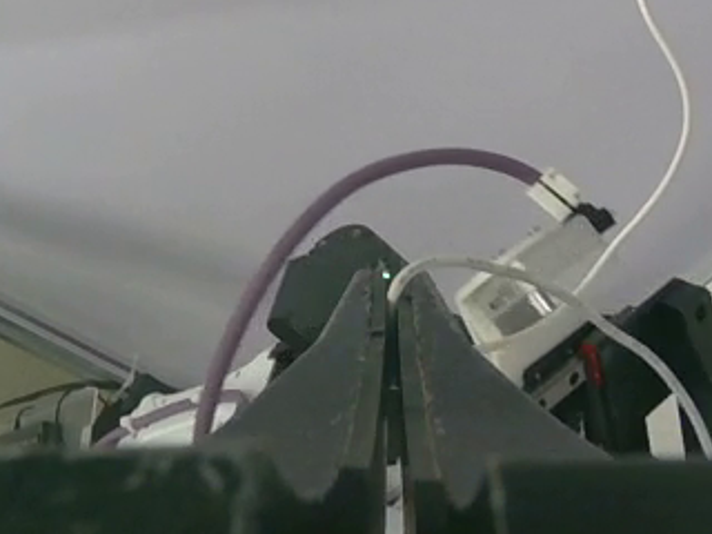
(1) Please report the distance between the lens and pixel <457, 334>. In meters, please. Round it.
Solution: 0.11 m
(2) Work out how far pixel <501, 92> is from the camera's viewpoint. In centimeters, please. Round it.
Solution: 80 cm
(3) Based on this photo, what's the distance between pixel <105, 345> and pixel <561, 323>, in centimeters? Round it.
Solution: 71 cm
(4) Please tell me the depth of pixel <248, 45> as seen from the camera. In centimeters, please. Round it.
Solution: 76 cm
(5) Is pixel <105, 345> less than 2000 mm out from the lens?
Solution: yes
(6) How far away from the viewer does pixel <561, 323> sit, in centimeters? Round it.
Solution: 35 cm
